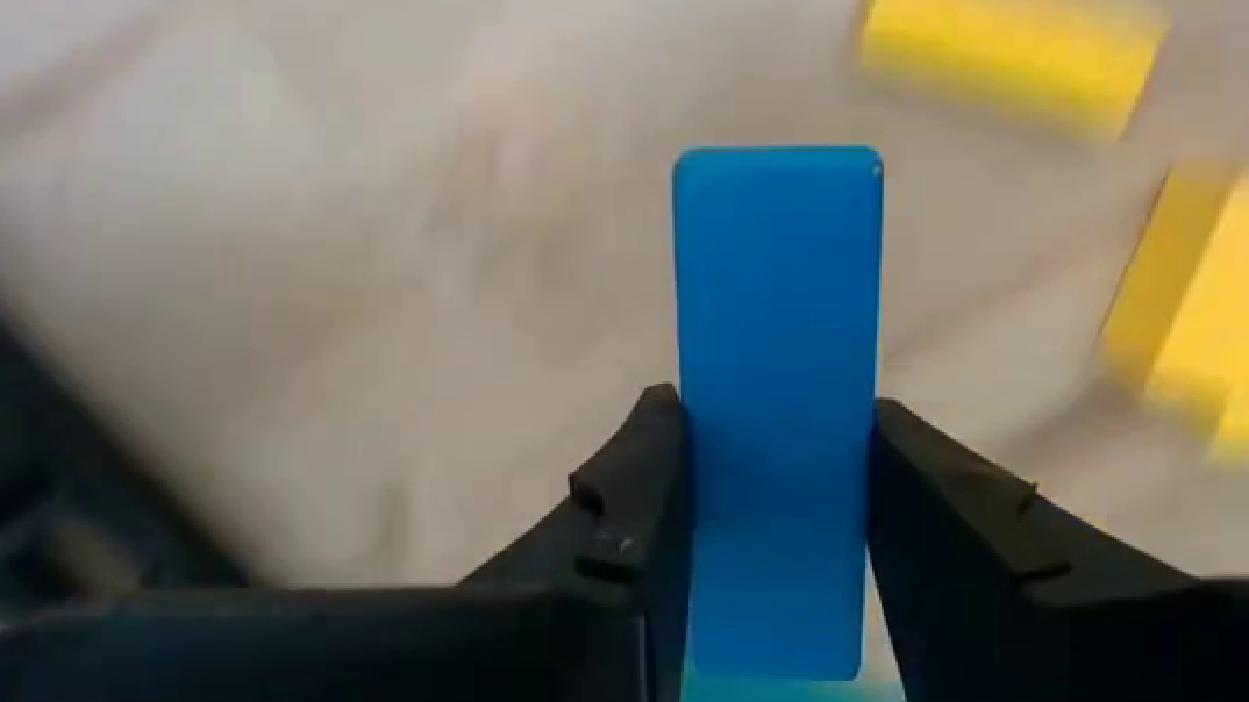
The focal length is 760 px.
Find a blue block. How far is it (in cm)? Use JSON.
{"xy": [778, 208], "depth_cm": 8.9}
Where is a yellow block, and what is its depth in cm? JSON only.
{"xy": [1015, 36], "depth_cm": 19.6}
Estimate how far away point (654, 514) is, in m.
0.070
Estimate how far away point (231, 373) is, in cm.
23.7
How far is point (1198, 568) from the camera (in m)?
0.260
